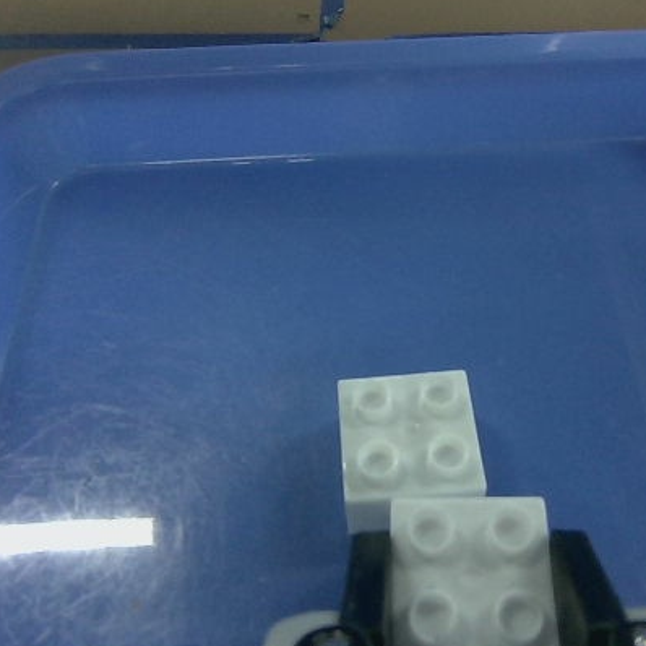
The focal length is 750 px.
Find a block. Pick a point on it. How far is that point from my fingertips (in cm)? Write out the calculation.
Where the fingertips would meet: at (471, 583), depth ≈ 16.0 cm
Block: at (404, 424), depth ≈ 17.5 cm
Ahead = object depth − fingertip depth = 17.5 − 16.0 = 1.5 cm
Right of the fingertips ≈ -1.4 cm
Down from the fingertips ≈ -3.1 cm
Total distance = √(ahead² + right² + down²) = √(1.5² + (-1.4)² + (-3.1)²) = 3.7 cm
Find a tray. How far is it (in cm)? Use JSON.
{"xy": [153, 249], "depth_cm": 23.3}
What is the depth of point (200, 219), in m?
0.241
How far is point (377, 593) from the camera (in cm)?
12.9
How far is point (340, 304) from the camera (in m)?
0.221
